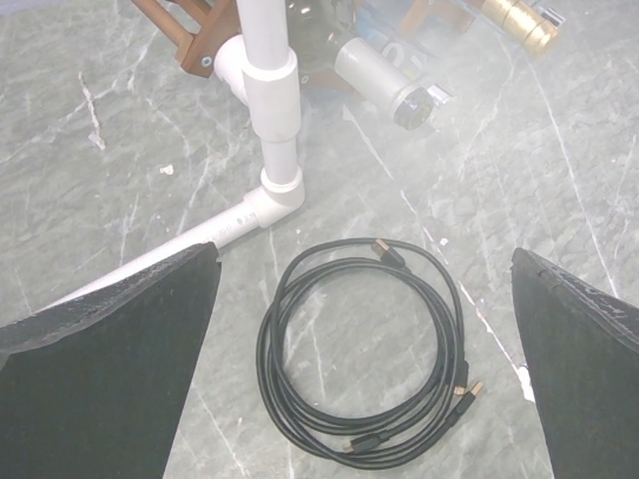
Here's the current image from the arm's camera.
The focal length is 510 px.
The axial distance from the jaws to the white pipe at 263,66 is 16.8 cm.
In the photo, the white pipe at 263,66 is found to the left of the gripper.
